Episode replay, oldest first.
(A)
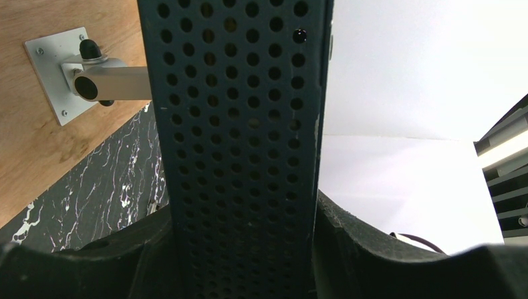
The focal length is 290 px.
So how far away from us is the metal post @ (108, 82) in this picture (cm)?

About 31.3 cm.

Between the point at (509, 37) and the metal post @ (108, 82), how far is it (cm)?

About 96.1 cm.

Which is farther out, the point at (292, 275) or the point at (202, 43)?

The point at (292, 275).

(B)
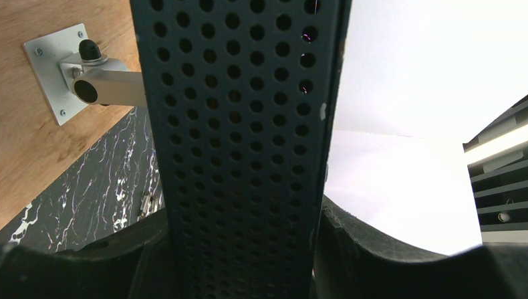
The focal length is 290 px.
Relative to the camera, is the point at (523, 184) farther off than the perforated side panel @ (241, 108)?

Yes.

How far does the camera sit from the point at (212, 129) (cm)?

About 7.3 cm.

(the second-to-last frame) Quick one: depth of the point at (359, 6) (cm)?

About 74.9 cm.

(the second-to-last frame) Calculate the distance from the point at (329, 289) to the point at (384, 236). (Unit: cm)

About 2.9 cm.

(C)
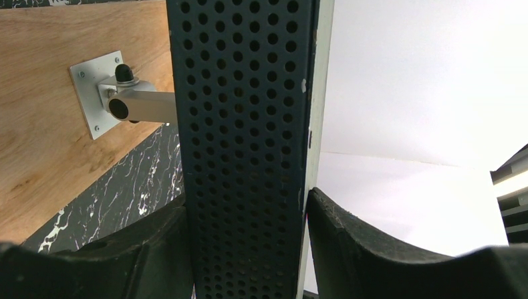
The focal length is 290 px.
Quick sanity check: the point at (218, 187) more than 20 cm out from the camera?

No.

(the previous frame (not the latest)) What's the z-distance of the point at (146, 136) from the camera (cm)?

About 60.0 cm.

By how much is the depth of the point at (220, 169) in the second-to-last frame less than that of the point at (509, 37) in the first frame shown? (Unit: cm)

68.8 cm.

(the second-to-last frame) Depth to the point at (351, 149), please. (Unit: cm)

About 113.1 cm.

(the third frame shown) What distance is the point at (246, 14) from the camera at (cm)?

About 7.8 cm.

